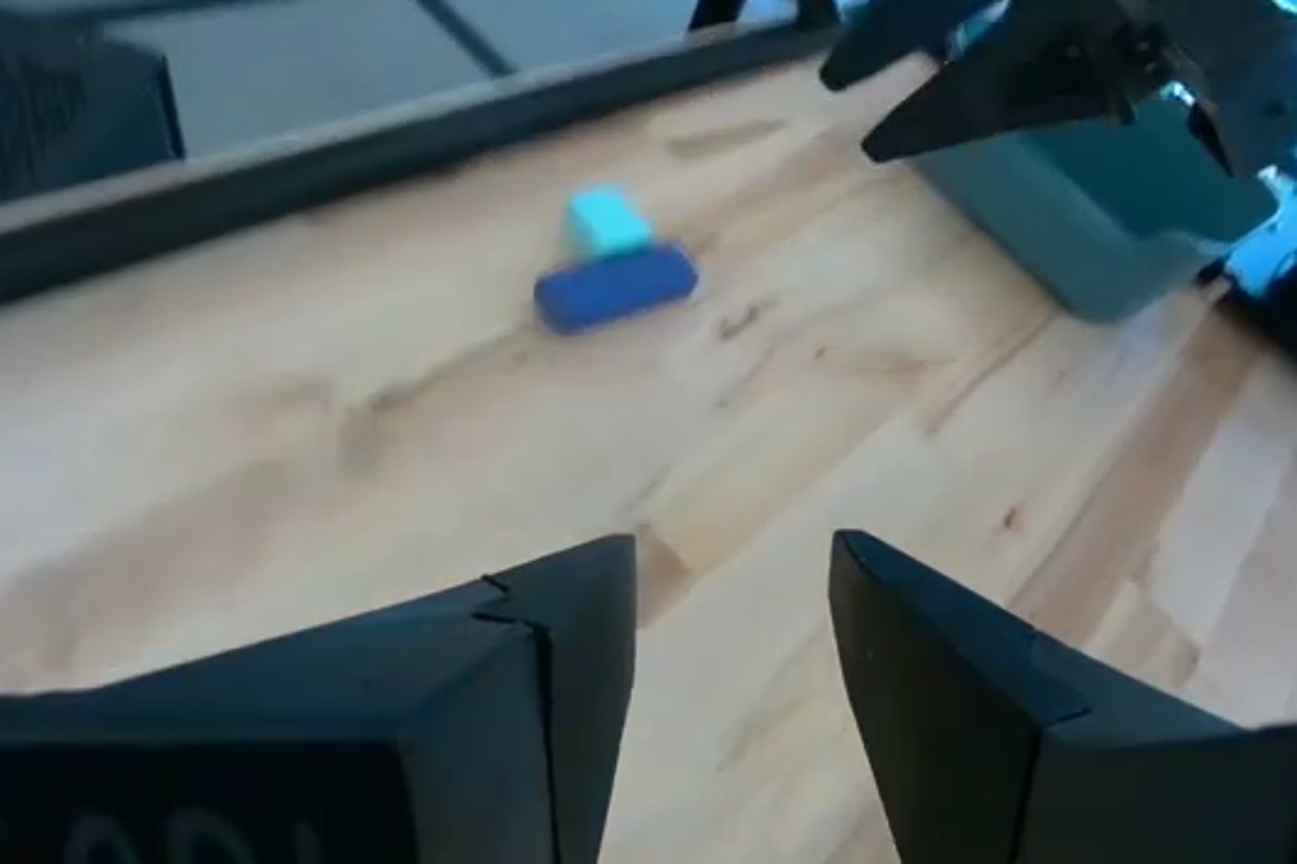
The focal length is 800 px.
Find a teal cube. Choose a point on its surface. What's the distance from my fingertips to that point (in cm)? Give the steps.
Where the fingertips would meet: pixel (732, 570), depth ≈ 11.0 cm
Teal cube: pixel (610, 228), depth ≈ 36.8 cm
Ahead = object depth − fingertip depth = 36.8 − 11.0 = 25.8 cm
Right of the fingertips ≈ -3.2 cm
Down from the fingertips ≈ -11.3 cm
Straight-line distance = √(ahead² + right² + down²) = √(25.8² + (-3.2)² + (-11.3)²) = 28.3 cm
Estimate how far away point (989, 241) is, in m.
0.49
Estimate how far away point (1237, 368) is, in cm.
50.2
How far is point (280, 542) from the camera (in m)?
0.26
